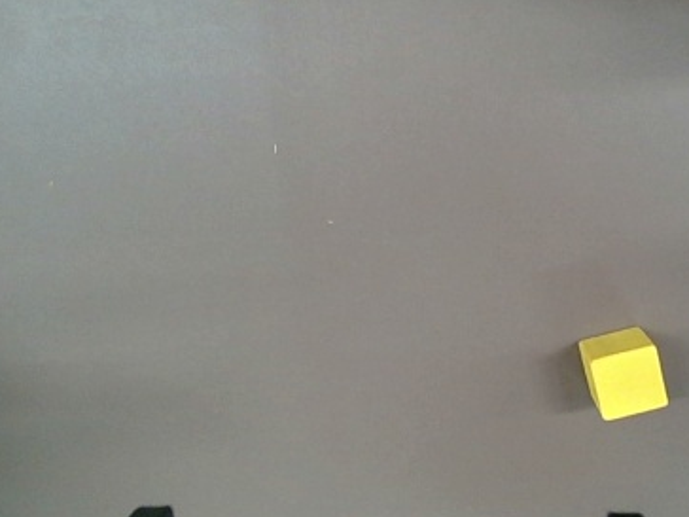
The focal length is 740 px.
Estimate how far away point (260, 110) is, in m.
0.54
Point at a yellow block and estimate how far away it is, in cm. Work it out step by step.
Pixel: (625, 372)
Edge pixels: (613, 332), (635, 415)
Apparent span = √((635 − 613)² + (415 − 332)²) = 86 px
Actual span ≈ 6.4 cm
Depth = focal length × actual span / apparent span = 740 × 6.4 / 86 = 55.1 cm
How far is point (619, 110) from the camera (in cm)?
54.1
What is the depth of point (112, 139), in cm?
54.8
